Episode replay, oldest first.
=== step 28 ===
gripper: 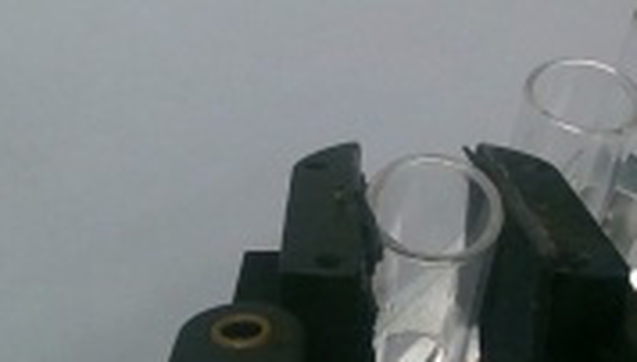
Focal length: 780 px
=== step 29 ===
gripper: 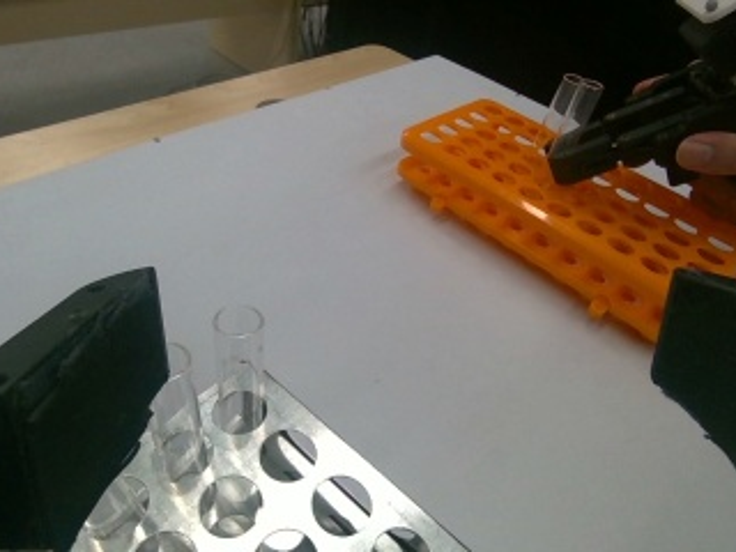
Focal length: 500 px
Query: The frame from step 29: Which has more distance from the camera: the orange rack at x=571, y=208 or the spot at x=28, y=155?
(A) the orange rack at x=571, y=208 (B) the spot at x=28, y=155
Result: B
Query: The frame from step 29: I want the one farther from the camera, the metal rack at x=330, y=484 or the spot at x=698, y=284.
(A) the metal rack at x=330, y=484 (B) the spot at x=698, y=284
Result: A
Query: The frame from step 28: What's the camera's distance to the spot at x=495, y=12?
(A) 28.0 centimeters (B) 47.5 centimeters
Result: A
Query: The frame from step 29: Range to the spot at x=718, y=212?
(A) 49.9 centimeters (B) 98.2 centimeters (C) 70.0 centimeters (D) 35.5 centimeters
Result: D
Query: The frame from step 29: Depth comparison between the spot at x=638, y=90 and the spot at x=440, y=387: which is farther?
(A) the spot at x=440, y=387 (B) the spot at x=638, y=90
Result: B
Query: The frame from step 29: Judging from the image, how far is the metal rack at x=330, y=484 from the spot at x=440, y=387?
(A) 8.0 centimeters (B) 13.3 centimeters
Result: B
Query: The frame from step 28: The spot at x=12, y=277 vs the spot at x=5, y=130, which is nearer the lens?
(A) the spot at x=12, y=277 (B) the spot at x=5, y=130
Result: A
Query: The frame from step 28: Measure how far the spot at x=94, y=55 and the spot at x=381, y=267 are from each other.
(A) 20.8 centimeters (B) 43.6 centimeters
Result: A
